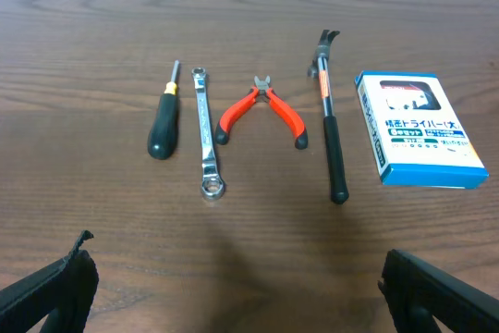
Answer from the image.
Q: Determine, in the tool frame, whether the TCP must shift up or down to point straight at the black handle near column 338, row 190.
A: down
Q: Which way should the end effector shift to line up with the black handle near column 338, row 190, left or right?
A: right
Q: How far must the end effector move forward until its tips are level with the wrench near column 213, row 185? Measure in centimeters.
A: about 14.7 cm
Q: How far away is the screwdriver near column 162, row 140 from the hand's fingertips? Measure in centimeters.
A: about 18.7 cm
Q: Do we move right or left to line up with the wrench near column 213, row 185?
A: left
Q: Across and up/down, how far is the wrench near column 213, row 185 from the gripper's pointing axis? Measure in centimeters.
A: left by 2.0 cm, down by 4.7 cm
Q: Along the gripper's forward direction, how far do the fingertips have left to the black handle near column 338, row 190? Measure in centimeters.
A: about 13.8 cm
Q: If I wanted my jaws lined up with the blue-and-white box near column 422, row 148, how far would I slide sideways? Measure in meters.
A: right by 0.154 m
